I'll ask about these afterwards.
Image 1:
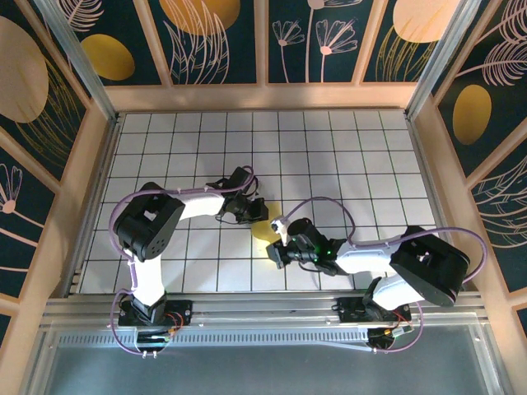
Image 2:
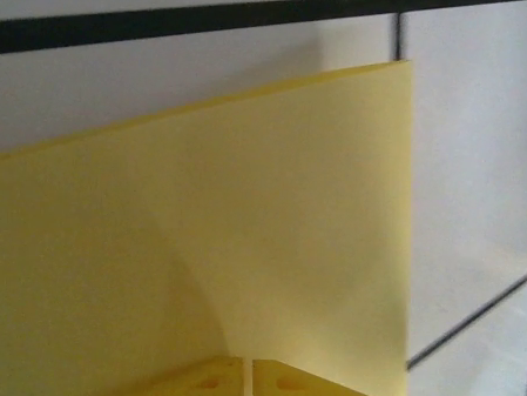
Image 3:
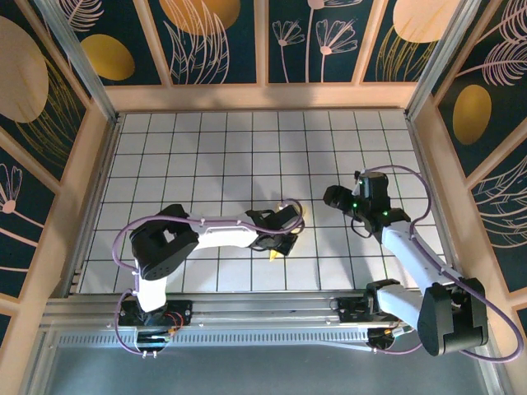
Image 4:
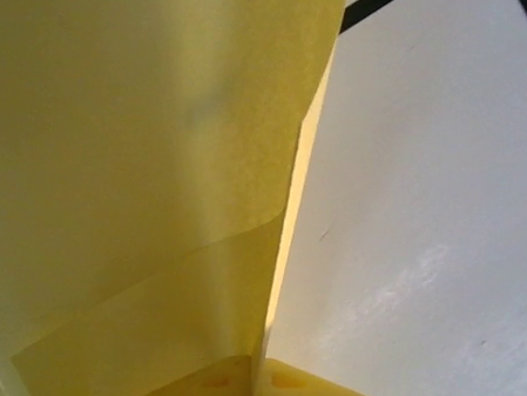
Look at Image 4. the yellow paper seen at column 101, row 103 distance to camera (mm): 84
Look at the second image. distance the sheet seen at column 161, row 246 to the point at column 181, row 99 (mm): 24
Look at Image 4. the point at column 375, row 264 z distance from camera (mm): 100
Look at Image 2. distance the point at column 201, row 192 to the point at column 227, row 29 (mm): 27
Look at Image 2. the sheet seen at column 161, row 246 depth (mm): 76
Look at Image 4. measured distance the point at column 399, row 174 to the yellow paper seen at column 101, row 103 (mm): 62
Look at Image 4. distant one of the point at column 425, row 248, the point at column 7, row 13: point at column 425, row 248
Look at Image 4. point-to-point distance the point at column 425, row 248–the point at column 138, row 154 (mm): 64
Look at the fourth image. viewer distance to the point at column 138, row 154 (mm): 86
